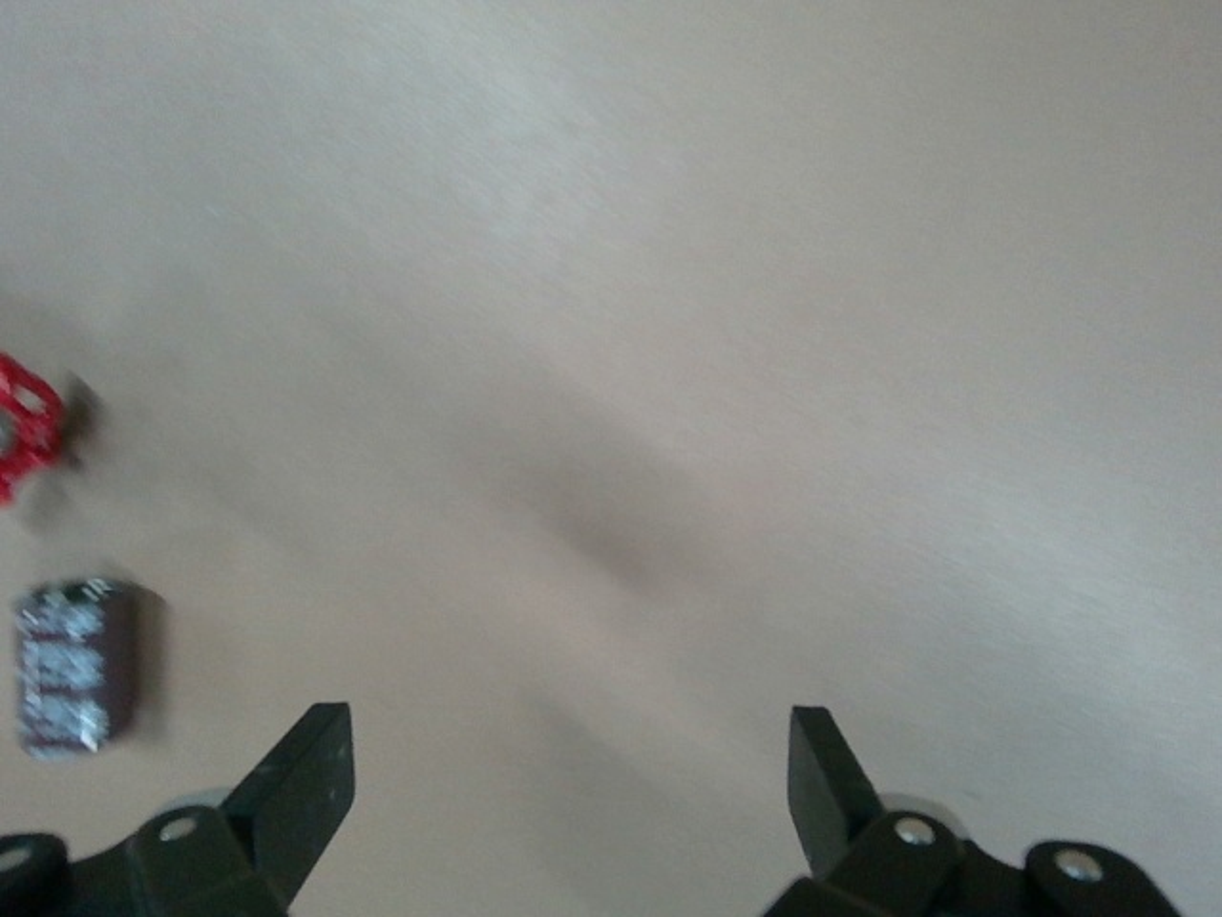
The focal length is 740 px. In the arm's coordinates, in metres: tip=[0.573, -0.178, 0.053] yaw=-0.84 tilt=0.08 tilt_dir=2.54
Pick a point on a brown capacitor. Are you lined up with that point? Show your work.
Brown capacitor: at (79, 660)
Going straight down, the gripper lands at: (600, 648)
Gap right in the picture ≈ -0.152 m
Gap up in the picture ≈ 0.003 m
Picture right, in the arm's axes = (cos(yaw), sin(yaw)) = (cos(-0.84), sin(-0.84)) = (0.667, -0.745)
Picture up, in the arm's axes = (-sin(yaw), cos(yaw)) = (0.745, 0.667)
Move = gap right × picture right + gap up × picture up = -0.152 × (0.667, -0.745) + 0.003 × (0.745, 0.667) = (-0.099, 0.115) m
Target = tip + move = (0.573, -0.178) + (-0.099, 0.115) = (0.474, -0.063) m
Length of the move = √((-0.099)² + 0.115²) = 0.152 m
Lined up (within 0.02 m)? 0.152 ≥ 0.02, so no
